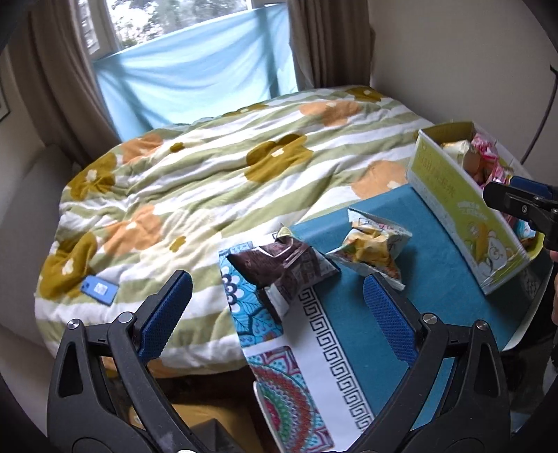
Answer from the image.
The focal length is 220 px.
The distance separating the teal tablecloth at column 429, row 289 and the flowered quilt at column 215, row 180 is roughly 70.7 cm.
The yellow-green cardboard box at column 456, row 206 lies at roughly 26.3 cm from the camera.
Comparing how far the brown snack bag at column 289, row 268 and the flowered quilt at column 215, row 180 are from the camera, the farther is the flowered quilt.
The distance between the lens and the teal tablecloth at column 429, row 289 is 25.7 cm.
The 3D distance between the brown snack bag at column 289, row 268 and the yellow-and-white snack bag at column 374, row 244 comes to 11.1 cm.
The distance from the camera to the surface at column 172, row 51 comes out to 82.4 cm.
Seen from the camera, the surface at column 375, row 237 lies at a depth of 26.4 cm.
